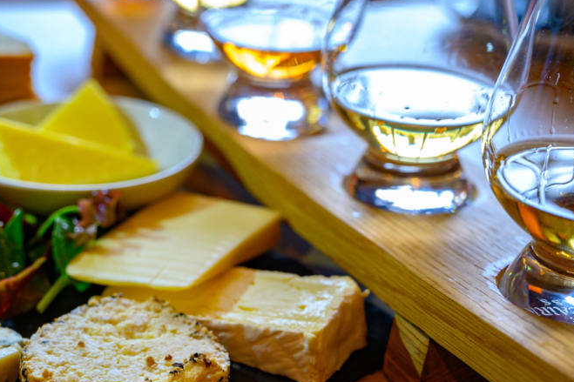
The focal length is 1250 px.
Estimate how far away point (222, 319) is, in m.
0.429
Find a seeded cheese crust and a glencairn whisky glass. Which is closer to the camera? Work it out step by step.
Seeded cheese crust: at (123, 373), depth ≈ 39.9 cm
Glencairn whisky glass: at (272, 67), depth ≈ 49.7 cm
Comparison: 39.9 < 49.7
Closer: seeded cheese crust
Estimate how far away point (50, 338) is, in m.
0.415
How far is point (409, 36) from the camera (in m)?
0.458
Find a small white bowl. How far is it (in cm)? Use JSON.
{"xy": [135, 194], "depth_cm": 48.8}
